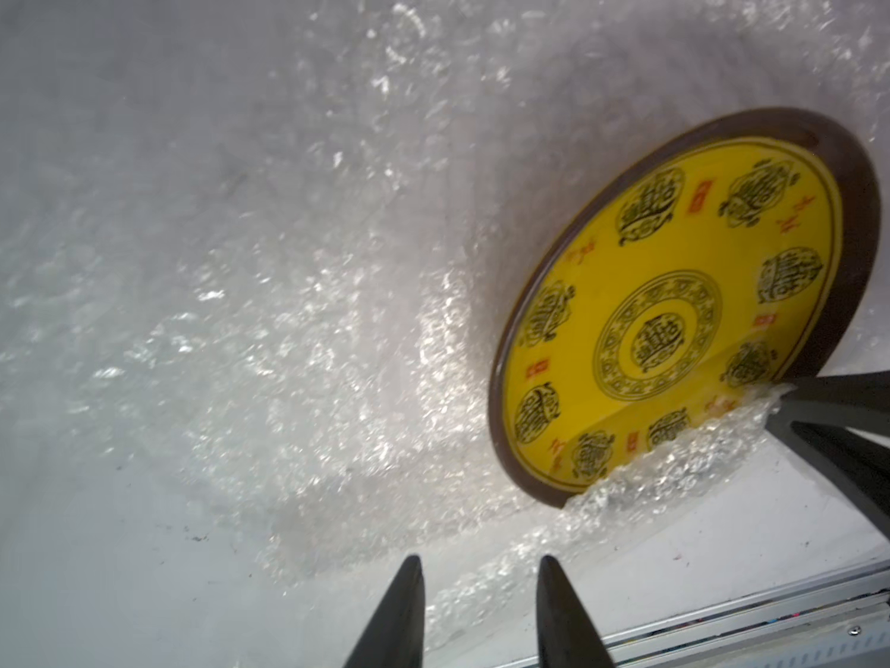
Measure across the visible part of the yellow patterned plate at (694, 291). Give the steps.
Real span ≈ 15.4 cm
Edges: (491, 387), (876, 188)
Span in pixels = √((876 − 491)² + (387 − 188)²) = 433 px
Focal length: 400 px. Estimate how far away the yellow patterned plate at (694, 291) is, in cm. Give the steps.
Distance = focal length × real span ÷ span in pixels = 400 × 15.4 ÷ 433 = 14.2 cm
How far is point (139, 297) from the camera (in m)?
0.140
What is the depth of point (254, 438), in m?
0.172
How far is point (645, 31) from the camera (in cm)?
12.0
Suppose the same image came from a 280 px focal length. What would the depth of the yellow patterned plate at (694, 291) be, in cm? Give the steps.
Distance = focal length × real span ÷ span in pixels = 280 × 15.4 ÷ 433 = 10.0 cm
